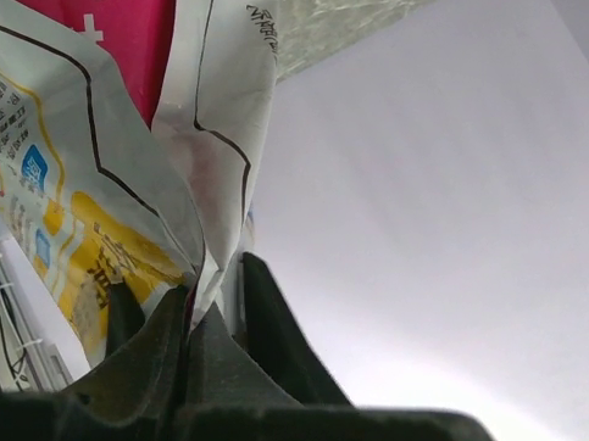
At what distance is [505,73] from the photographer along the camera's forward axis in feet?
2.92

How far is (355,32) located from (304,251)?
34.1 cm

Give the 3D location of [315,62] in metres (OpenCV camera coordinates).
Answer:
(0.029, -0.245, 0.841)

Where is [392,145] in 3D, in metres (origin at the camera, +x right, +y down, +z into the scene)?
(0.151, -0.119, 0.878)

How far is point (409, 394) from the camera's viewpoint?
85.3cm

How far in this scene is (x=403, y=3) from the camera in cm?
79.3

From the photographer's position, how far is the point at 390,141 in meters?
0.88

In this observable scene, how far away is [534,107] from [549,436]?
509 millimetres

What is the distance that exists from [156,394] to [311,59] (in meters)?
0.79

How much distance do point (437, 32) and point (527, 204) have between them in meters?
0.31

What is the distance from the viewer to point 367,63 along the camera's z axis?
0.89 metres

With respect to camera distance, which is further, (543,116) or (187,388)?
(543,116)

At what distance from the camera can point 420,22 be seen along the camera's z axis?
0.89 metres

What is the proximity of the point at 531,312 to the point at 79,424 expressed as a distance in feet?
3.02

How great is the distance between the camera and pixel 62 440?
0.110 feet

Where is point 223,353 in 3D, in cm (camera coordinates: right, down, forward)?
(-1.3, 2.4, 9.4)

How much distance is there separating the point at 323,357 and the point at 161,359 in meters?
0.79

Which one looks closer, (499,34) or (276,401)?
(276,401)

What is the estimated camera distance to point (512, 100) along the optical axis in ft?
2.91

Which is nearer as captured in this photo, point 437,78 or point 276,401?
point 276,401

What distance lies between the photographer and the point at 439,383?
856 millimetres
